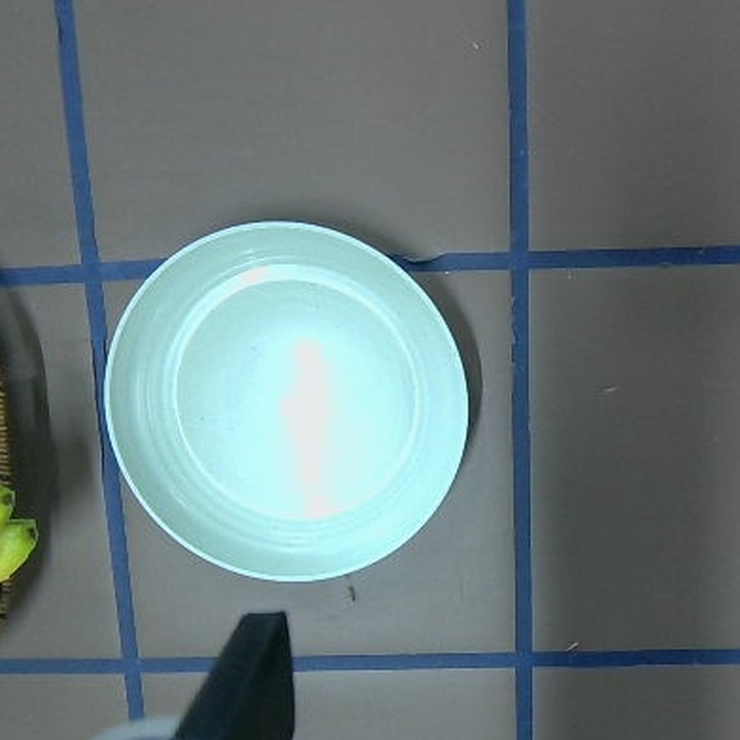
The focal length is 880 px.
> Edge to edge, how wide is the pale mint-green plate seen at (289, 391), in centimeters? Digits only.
19.7
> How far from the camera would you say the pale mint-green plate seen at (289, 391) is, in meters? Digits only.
0.495
